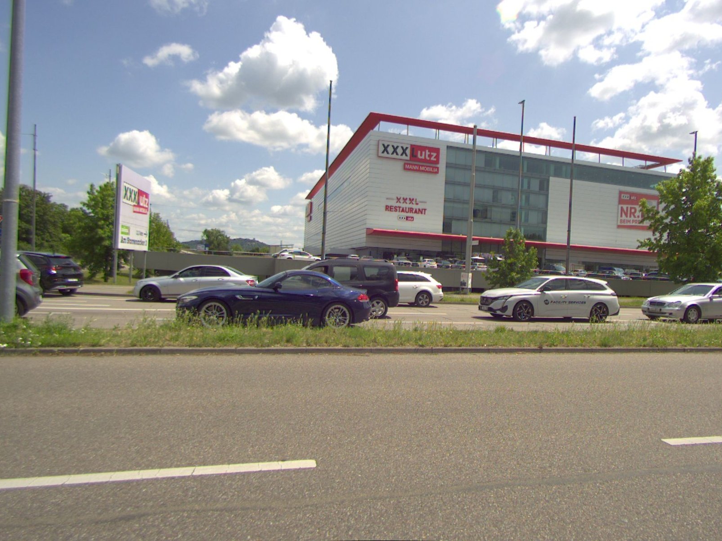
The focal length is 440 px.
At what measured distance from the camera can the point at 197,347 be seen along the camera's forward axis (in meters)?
6.42

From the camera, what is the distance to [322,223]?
2531cm

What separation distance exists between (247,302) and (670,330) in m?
8.98

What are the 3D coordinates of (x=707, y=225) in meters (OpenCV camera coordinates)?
(25.86, -3.26, 31.80)

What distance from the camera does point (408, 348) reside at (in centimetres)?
702

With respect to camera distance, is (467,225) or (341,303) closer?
(341,303)

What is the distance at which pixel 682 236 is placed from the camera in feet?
104

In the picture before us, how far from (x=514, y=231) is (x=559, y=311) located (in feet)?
52.0

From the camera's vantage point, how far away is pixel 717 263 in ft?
100

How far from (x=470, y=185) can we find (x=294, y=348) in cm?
2198

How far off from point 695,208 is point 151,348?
35356 mm

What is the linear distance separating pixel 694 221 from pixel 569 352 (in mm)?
30712

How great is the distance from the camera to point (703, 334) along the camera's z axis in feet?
28.7

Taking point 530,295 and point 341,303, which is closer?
point 341,303

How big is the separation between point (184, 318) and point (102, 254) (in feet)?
118

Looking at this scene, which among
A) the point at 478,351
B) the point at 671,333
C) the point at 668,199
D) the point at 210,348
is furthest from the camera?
the point at 668,199

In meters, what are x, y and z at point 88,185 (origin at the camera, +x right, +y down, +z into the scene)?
(-22.52, -6.79, 38.16)

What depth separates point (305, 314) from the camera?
933 cm

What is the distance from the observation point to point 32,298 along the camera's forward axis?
9992mm

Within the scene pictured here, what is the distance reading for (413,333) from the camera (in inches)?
322

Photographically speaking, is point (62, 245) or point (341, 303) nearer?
point (341, 303)

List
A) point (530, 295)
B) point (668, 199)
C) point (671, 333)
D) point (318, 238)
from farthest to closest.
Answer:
point (668, 199) → point (318, 238) → point (530, 295) → point (671, 333)

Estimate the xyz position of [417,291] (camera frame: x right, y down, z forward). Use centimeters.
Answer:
(234, 82, 1829)
